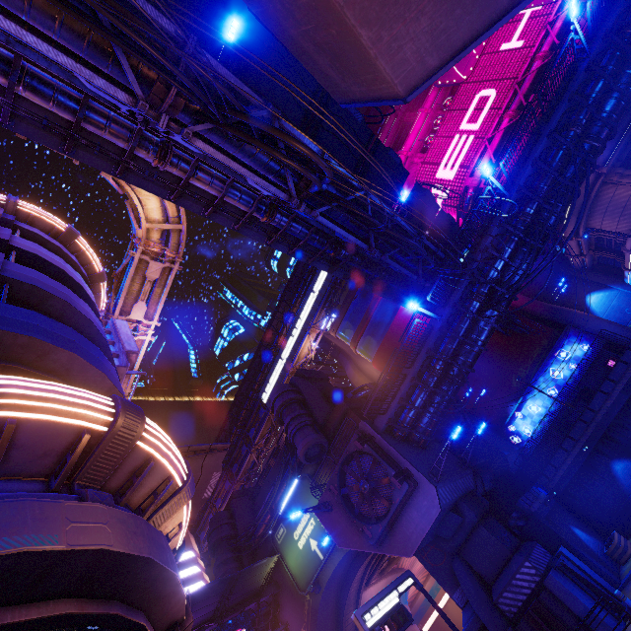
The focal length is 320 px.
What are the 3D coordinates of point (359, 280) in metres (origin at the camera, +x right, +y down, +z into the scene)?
(3.09, -2.46, 22.20)

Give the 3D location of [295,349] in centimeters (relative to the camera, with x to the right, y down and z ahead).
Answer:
(-341, 573, 5316)

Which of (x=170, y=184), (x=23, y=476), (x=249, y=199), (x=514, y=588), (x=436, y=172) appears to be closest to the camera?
(x=23, y=476)

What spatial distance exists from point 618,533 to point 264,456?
53062 mm

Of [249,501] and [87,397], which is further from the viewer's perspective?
[249,501]

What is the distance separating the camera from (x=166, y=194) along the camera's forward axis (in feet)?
41.9

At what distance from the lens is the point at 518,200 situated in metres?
17.8

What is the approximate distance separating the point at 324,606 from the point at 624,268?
39287 millimetres

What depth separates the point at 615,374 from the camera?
22406 mm

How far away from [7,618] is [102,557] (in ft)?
2.77

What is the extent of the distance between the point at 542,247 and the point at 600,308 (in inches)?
949

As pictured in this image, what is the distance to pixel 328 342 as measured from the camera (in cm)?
6506

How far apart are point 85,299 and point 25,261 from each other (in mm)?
2102

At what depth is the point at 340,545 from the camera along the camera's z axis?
19.3m

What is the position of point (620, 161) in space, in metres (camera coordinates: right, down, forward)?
(23.56, -11.91, 24.36)

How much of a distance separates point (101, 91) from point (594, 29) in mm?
22807

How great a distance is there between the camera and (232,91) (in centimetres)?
1297

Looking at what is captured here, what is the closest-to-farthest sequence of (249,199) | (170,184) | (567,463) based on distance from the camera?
(170,184) → (249,199) → (567,463)

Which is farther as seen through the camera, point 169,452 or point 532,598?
point 532,598

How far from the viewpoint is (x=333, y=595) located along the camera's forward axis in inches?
1037

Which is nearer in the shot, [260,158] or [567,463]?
[260,158]

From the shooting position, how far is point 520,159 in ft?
56.1

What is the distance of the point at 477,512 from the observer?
57.7 ft
